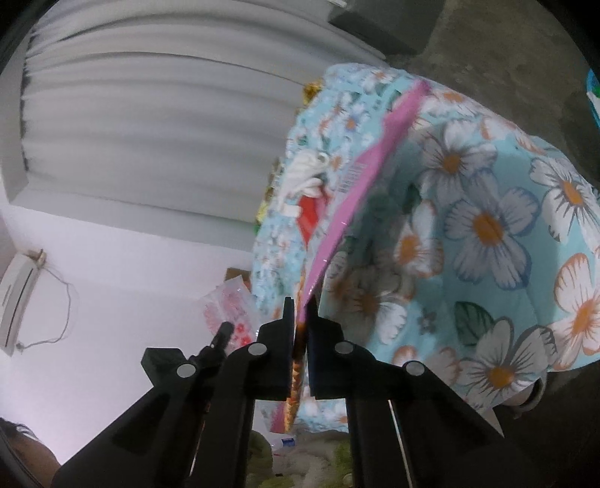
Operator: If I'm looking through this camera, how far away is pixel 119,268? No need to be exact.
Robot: 48 in
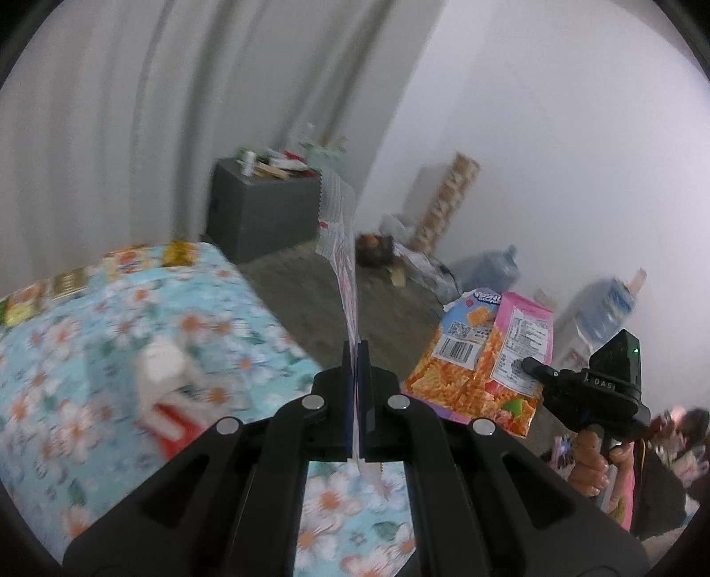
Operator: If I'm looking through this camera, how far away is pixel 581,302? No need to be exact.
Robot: 52 in
